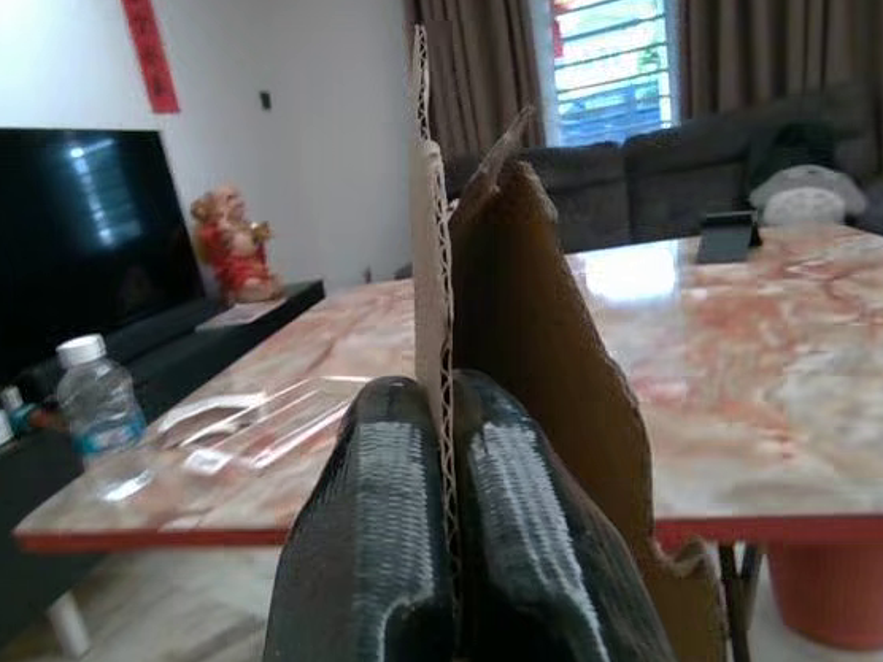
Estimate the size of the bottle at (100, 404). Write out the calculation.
Physical size ≈ 13.3 cm
Opposite edges: (75, 338), (133, 493)
Apparent size = √((133 − 75)² + (493 − 338)²) = 165 px
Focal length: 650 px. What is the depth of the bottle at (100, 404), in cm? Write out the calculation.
Distance = focal length × physical size / apparent size = 650 × 13.3 / 165 = 52.4 cm
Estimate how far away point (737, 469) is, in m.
0.391
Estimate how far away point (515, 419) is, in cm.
7.4
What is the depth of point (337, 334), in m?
0.907
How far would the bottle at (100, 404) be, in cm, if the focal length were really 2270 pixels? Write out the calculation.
Distance = focal length × physical size / apparent size = 2270 × 13.3 / 165 = 183.0 cm
